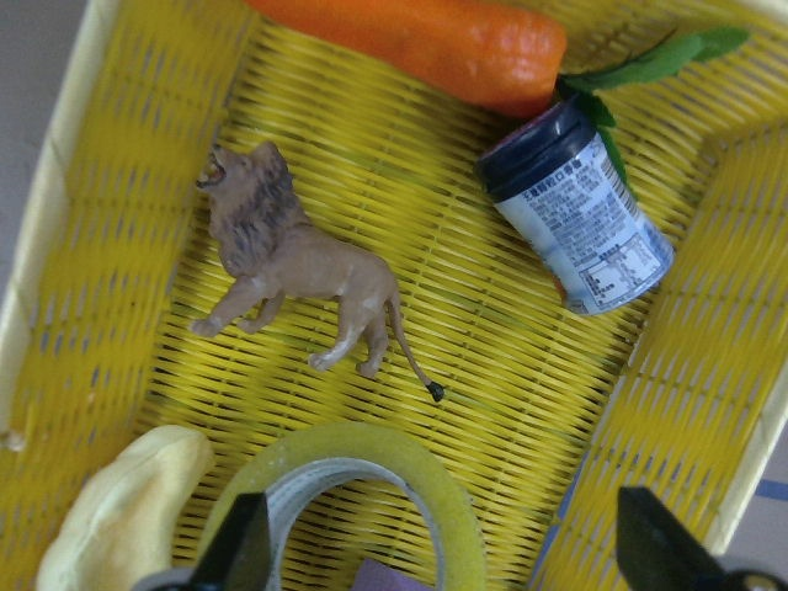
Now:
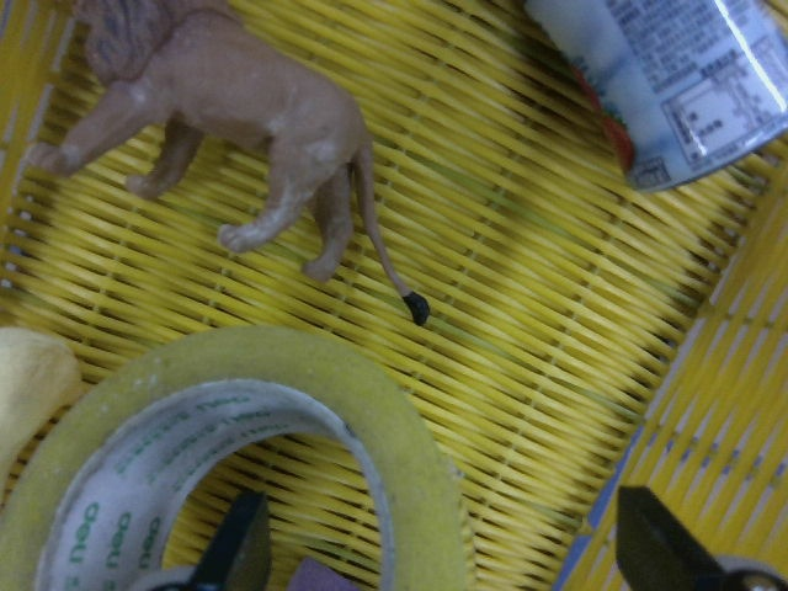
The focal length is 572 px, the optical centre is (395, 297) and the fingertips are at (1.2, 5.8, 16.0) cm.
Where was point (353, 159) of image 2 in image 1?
[387, 299]
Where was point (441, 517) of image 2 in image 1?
[468, 535]
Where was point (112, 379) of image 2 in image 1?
[253, 462]
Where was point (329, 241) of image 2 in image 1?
[373, 350]
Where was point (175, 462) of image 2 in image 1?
[288, 507]
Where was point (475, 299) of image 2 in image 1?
[471, 375]
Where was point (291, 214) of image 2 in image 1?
[352, 342]
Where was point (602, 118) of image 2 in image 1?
[546, 268]
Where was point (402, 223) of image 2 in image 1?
[418, 329]
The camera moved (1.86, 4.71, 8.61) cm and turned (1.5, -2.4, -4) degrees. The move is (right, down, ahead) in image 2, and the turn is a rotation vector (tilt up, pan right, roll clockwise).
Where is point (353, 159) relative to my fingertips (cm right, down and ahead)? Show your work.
Match in image 1: (387, 299)
Lens distortion: small
With the camera's turn undone = (387, 299) rotated by (-1.5, 2.4, 4) degrees = (410, 314)
Disparity in y = 314 - 159 = 155 px
Pixels from centre = 314 - 297 = 17 px
Depth = (focal length * move down - pixels from centre * move ahead) / disparity = (572 * 4.71 - 17 * 8.61) / 155 = (2694.12 - 146.37) / 155 = 2547.75 / 155 = 16.4 cm
Right of the camera = (x - centre x) * depth / focal length = (353 - 395) * 16.4 / 572 = -1.2 cm
Down from the camera = (y - centre y) * depth / focal length = (159 - 297) * 16.4 / 572 = -4.0 cm
Offset = (right, down, depth) - fingertips = (-1.2, -4.0, 16.4) - (1.2, 5.8, 16.0) = (-2.4, -9.8, 0.4) cm
Is that point where the fingertips would close? no
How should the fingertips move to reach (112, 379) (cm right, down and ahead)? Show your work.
Match in image 1: (253, 462)
Lens distortion: small
With the camera's turn undone = (253, 462) rotated by (-1.5, 2.4, 4) degrees = (266, 467)
Disparity in x = 266 - 112 = 154 px
Pixels from centre = 266 - 395 = -129 px
Depth = (focal length * move right - pixels from centre * move ahead) / disparity = (572 * 1.86 - (-129) * 8.61) / 154 = (1063.92 - (-1110.69)) / 154 = 2174.61 / 154 = 14.1 cm
Right of the camera = (x - centre x) * depth / focal length = (112 - 395) * 14.1 / 572 = -7.0 cm
Down from the camera = (y - centre y) * depth / focal length = (379 - 297) * 14.1 / 572 = 2.0 cm
Offset = (right, down, depth) - fingertips = (-7.0, 2.0, 14.1) - (1.2, 5.8, 16.0) = (-8.2, -3.8, -1.9) cm
Is that point where the fingertips would close? no
